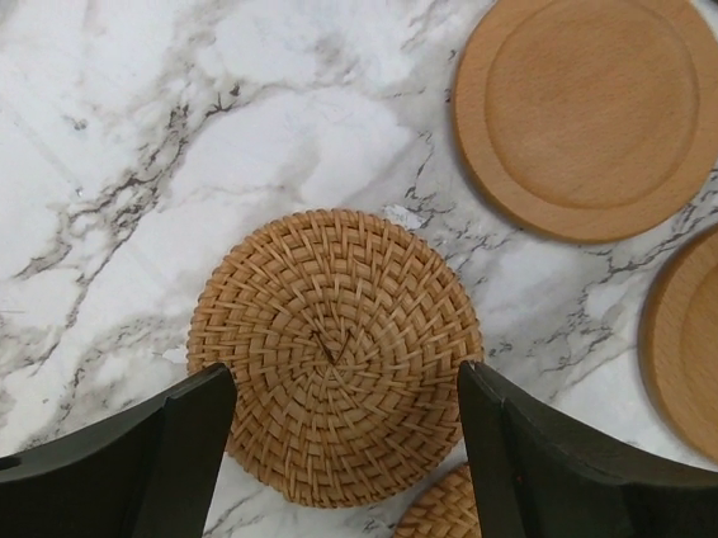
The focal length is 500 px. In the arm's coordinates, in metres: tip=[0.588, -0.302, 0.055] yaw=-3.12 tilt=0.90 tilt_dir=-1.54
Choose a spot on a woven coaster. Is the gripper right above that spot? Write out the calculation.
Woven coaster: pixel (343, 326)
Where the gripper would land: (347, 368)
Error right in the picture ≈ -0.001 m
Error up in the picture ≈ 0.014 m
Picture right, in the arm's axes = (cos(yaw), sin(yaw)) = (cos(-3.12), sin(-3.12)) = (-1.000, -0.022)
Picture up, in the arm's axes = (-sin(yaw), cos(yaw)) = (0.022, -1.000)
Move = error right × picture right + error up × picture up = -0.001 × (-1.000, -0.022) + 0.014 × (0.022, -1.000) = (0.001, -0.014) m
New position = tip + move = (0.588, -0.302) + (0.001, -0.014) = (0.589, -0.316) m
Length of the move = √(0.001² + (-0.014)²) = 0.014 m
Lined up (within 0.02 m)? 0.014 < 0.02, so yes
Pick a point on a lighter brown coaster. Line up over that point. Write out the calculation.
Lighter brown coaster: pixel (590, 102)
Where the gripper would land: (347, 368)
Error right in the picture ≈ 0.081 m
Error up in the picture ≈ 0.086 m
Picture right, in the arm's axes = (cos(yaw), sin(yaw)) = (cos(-3.12), sin(-3.12)) = (-1.000, -0.022)
Picture up, in the arm's axes = (-sin(yaw), cos(yaw)) = (0.022, -1.000)
Move = error right × picture right + error up × picture up = 0.081 × (-1.000, -0.022) + 0.086 × (0.022, -1.000) = (-0.079, -0.088) m
New position = tip + move = (0.588, -0.302) + (-0.079, -0.088) = (0.509, -0.390) m
Length of the move = √((-0.079)² + (-0.088)²) = 0.118 m
Lined up before moving (within 0.02 m)? 0.118 ≥ 0.02, so no
